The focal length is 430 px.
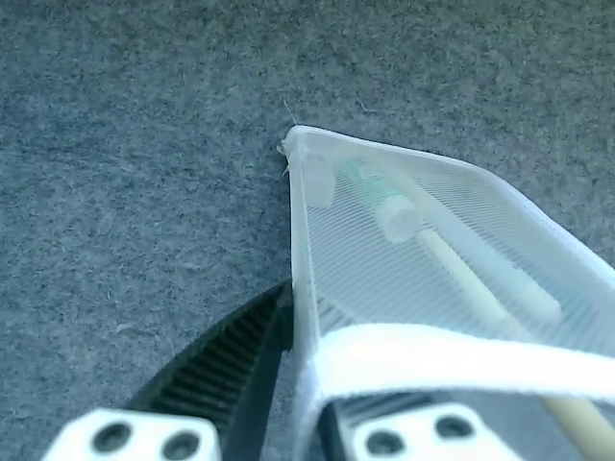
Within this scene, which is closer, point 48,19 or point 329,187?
point 329,187

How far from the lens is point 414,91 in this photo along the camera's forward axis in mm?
286

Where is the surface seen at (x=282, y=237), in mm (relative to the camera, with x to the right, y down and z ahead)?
(-16, 5, 270)

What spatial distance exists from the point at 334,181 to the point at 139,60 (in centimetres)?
14.8

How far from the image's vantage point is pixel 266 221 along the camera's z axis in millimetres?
270

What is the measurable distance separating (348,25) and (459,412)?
0.884 ft

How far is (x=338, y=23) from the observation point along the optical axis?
11.29 inches

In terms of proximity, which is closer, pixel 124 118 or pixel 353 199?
pixel 353 199

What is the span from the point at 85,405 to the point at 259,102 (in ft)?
0.688

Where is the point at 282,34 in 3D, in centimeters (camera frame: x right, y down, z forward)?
(-1.7, -12.8, 28.3)

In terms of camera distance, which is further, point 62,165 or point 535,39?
point 535,39

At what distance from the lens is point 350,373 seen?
0.093 meters

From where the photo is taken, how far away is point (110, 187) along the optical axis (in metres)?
0.265

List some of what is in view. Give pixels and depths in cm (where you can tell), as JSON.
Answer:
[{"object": "pouch", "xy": [365, 279]}, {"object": "green-capped pen", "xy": [370, 185], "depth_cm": 24.7}]

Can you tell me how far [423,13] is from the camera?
292 mm

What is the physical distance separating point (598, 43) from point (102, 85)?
33.3 cm

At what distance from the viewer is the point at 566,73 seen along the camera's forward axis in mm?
295

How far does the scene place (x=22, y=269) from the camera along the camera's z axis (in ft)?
0.844
